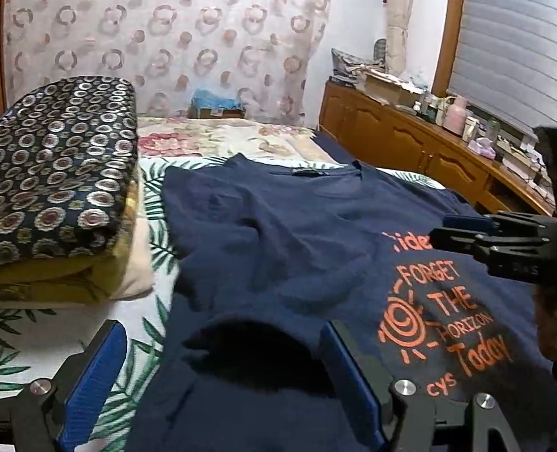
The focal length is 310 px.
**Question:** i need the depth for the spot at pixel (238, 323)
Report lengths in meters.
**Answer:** That's 0.161m.

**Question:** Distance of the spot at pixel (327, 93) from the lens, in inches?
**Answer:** Depth: 93.3in.

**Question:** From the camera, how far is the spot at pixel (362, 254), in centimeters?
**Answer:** Roughly 28.7cm from the viewpoint.

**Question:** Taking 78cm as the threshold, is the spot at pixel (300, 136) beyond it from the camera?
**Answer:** yes

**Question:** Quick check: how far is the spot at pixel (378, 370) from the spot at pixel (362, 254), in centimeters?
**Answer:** Around 21.1cm.

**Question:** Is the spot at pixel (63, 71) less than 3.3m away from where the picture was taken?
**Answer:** yes

